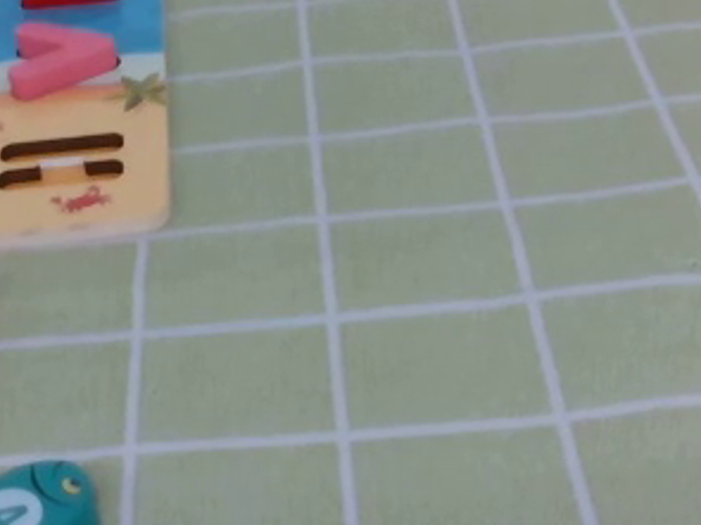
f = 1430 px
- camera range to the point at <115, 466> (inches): 12.0
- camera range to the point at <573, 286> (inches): 13.8
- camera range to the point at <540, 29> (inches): 17.3
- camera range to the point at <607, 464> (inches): 12.1
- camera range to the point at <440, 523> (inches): 11.5
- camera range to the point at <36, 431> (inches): 12.3
